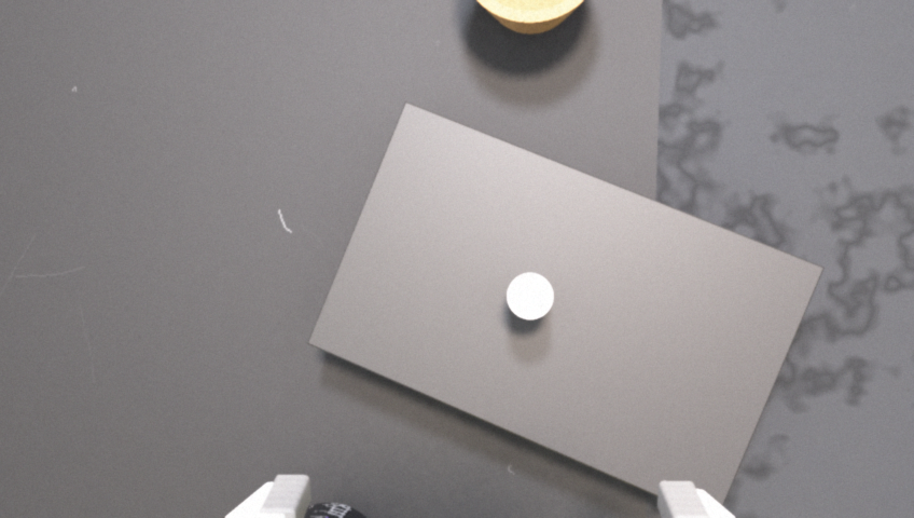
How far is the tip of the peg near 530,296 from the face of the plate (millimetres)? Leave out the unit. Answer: 23
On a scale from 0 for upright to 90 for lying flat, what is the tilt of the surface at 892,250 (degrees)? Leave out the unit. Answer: 90
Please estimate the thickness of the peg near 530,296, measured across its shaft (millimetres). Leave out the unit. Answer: 14
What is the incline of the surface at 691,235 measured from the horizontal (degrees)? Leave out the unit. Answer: 0
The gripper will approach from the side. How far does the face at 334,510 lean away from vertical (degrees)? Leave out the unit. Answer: 2
